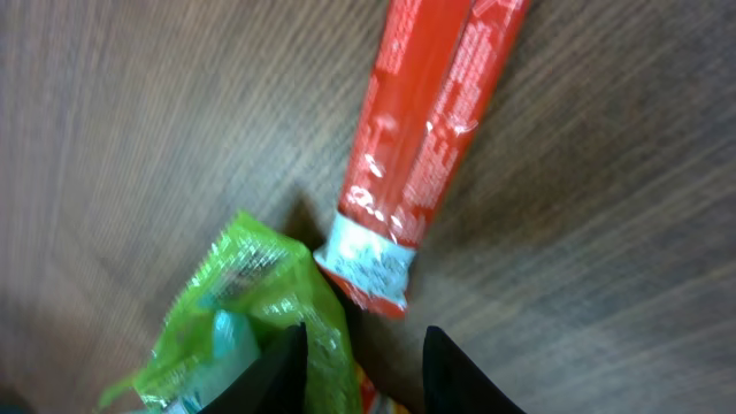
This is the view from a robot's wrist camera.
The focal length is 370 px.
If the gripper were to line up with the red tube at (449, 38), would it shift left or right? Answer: right
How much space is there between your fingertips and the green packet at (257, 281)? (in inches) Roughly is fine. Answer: 2 in
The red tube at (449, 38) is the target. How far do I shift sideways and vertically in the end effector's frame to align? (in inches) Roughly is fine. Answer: 1 in right; 3 in up
